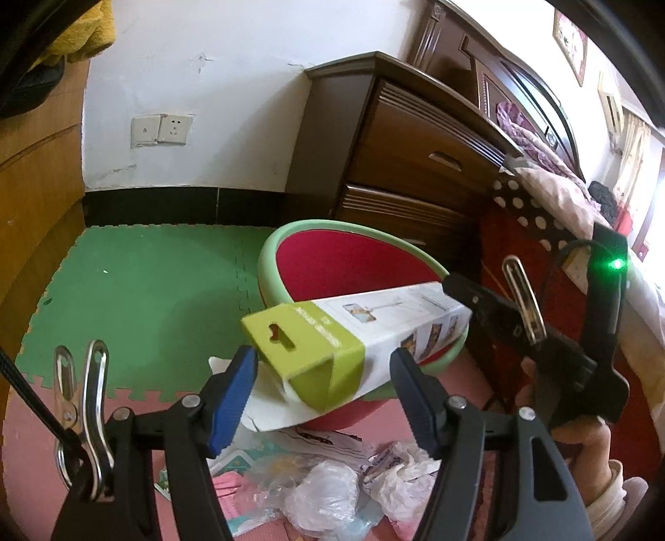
Q: Measure pixel column 111, row 206 to pixel column 225, row 475, straight line. Report lengths in mm. Leave out the unit.
A: 793
Q: the depth at pixel column 111, row 206 (mm)? Leave out the unit.
A: 564
Q: How much larger is the depth of pixel column 353, row 132 than that of pixel column 225, row 475 (mm)? Leave out the unit.
A: 120
Q: How far away does pixel column 480, row 152 sit from the point where this was shot (mm)? Leave out the unit.
A: 415
Q: need distance pixel column 480, row 152 to pixel column 486, row 109
Report lengths in mm. Leave out the unit.
A: 331
Q: For pixel column 486, row 109 and pixel column 303, row 480, which is farther from the camera?
A: pixel column 486, row 109
Q: Depth reading at pixel column 290, row 433 (mm)? Leave out the unit.
A: 292
Q: Give the 3D distance separating pixel column 303, row 480 and pixel column 290, row 433. Report lengths in mm. Leave out the unit.
A: 69
